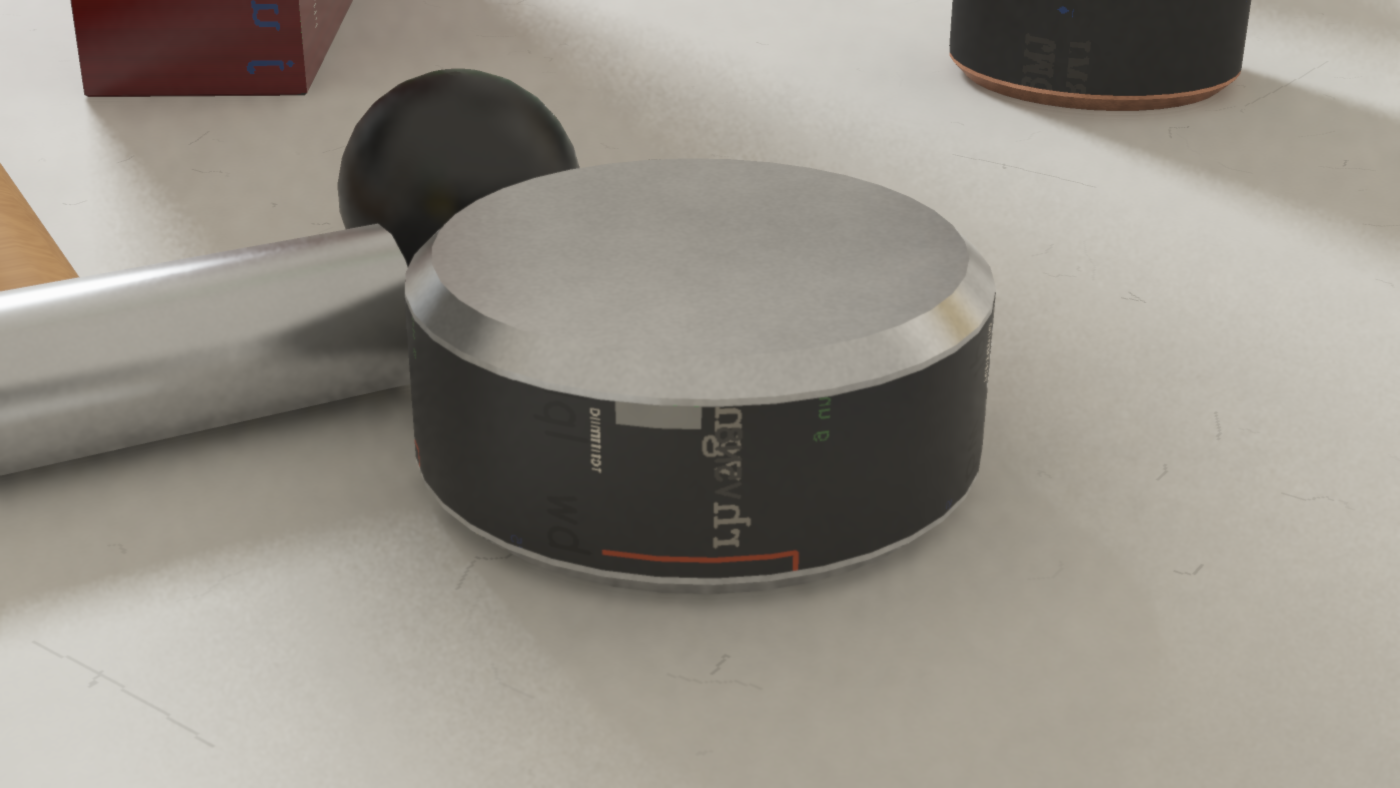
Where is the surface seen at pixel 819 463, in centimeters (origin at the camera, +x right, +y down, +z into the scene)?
(1.5, 0.9, 23.1)

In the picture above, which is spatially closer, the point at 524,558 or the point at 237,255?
the point at 524,558

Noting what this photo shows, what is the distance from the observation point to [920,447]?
240 millimetres

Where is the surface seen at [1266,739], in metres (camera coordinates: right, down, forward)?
(0.067, 0.041, 0.213)

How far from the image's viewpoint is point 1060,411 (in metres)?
0.291

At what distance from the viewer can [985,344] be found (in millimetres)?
250

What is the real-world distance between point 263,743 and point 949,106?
278mm

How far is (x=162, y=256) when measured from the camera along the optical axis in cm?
34.8

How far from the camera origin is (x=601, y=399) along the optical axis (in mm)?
226

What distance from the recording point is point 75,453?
0.266m

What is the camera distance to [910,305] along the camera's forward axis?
0.240m

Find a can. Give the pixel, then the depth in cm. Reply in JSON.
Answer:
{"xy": [699, 372], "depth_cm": 22.5}

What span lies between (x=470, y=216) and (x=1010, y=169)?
0.166 metres

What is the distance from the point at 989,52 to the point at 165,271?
23.8cm

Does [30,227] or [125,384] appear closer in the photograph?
[125,384]

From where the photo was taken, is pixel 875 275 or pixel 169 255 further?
pixel 169 255

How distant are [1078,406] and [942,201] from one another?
0.319 ft

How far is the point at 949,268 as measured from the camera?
0.828ft
